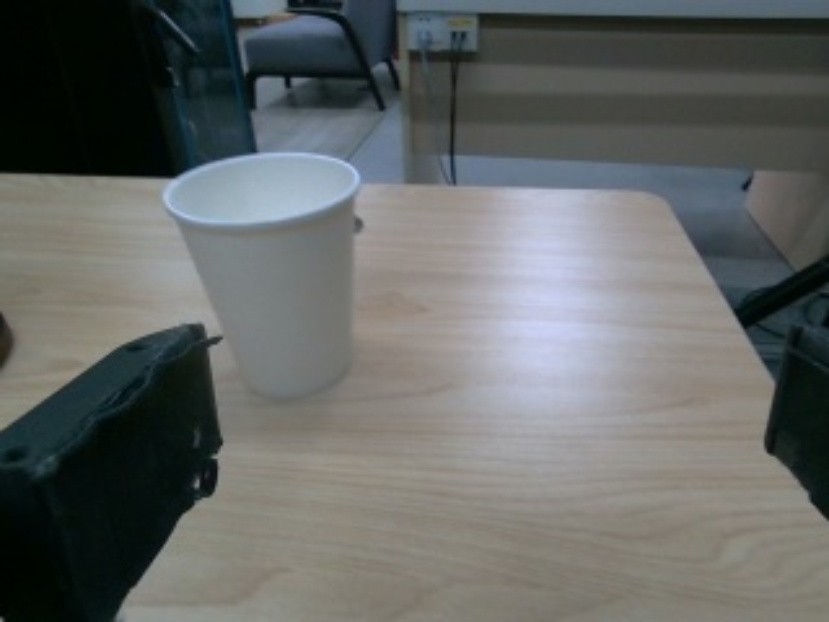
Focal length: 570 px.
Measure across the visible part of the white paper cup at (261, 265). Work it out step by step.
True span ≈ 10.7 cm
Edges: (261, 154), (261, 392)
Span in the image = 392 - 154 = 238 px
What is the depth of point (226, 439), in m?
0.232
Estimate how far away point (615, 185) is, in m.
2.237
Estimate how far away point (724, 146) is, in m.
1.456
